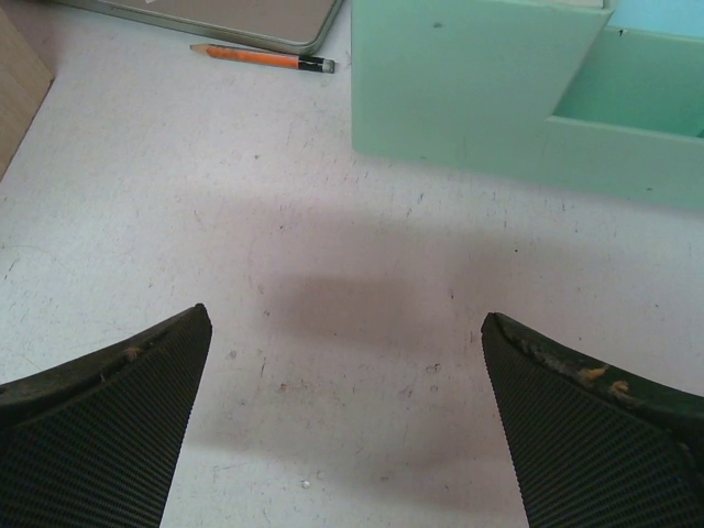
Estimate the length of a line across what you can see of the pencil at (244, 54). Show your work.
True size ≈ 8.5 cm
Edges: (190, 48), (333, 66)
Apparent size = √((333 - 190)² + (66 - 48)²) = 144 px
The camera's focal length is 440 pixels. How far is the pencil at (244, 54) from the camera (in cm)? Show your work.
Depth = focal length · true size / apparent size = 440 · 8.5 / 144 = 26.0 cm
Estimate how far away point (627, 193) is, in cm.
20.5
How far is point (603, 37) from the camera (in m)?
0.17
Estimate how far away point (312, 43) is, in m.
0.24
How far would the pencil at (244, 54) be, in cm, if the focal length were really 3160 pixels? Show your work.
Depth = focal length · true size / apparent size = 3160 · 8.5 / 144 = 186.5 cm
